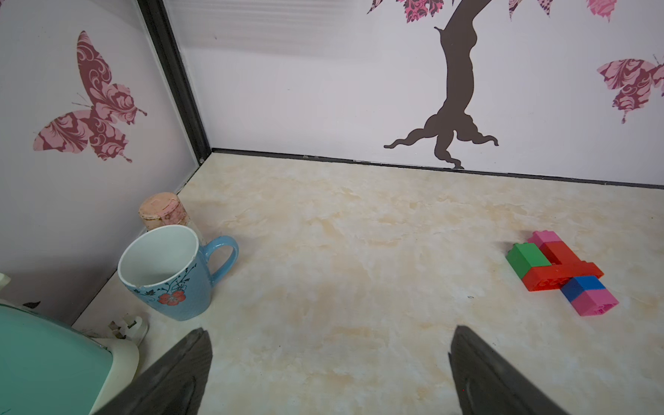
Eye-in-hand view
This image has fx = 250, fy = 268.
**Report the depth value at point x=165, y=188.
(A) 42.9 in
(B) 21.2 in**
(B) 21.2 in

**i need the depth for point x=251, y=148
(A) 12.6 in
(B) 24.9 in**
(B) 24.9 in

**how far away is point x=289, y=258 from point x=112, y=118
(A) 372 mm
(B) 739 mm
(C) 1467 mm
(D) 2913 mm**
(A) 372 mm

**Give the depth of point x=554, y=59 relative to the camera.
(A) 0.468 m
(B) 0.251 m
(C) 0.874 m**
(A) 0.468 m

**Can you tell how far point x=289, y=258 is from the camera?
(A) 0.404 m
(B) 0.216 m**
(A) 0.404 m

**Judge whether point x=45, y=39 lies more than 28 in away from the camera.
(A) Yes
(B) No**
(B) No

